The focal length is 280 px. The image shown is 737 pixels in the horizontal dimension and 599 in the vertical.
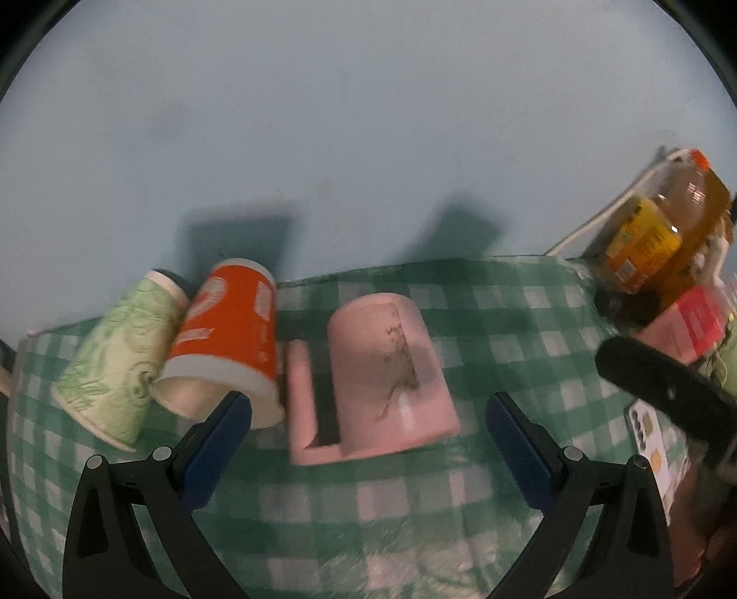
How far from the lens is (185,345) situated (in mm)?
136

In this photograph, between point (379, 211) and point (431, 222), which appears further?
point (431, 222)

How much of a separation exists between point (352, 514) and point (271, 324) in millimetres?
147

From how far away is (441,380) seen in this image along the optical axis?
0.515 ft

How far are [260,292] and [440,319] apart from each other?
158 mm

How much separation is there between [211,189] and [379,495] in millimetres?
240

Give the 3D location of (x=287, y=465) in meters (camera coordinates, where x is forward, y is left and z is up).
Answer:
(0.175, 0.057, -0.111)

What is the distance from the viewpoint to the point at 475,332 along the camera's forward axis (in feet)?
0.822

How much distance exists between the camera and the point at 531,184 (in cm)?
21.2

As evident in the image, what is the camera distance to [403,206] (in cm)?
21.4

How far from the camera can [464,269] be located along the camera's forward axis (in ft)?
0.944

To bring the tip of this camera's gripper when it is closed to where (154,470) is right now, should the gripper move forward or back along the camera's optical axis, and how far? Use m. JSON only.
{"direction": "back", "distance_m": 0.079}

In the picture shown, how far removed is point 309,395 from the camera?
19.1cm

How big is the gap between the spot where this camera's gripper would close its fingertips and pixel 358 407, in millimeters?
26

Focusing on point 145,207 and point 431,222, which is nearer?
point 145,207

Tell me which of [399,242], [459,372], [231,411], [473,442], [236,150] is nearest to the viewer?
[231,411]

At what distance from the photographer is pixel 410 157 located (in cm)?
17.5

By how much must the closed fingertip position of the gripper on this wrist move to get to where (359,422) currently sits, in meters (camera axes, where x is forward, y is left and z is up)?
(0.014, 0.004, -0.026)

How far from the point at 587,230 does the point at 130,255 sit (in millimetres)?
507

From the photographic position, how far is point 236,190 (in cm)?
16.4

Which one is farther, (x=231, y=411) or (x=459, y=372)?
(x=459, y=372)

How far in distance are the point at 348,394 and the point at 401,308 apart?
6.2cm

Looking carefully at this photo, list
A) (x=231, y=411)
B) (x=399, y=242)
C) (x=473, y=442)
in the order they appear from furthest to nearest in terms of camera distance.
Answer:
(x=399, y=242)
(x=473, y=442)
(x=231, y=411)

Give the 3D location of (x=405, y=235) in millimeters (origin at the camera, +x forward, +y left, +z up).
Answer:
(245, -34, 67)

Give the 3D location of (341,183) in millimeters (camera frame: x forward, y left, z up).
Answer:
(183, 17, 88)

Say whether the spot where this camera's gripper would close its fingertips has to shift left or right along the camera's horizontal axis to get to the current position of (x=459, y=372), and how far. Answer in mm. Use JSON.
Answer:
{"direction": "right", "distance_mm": 79}

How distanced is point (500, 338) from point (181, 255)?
11.58 inches
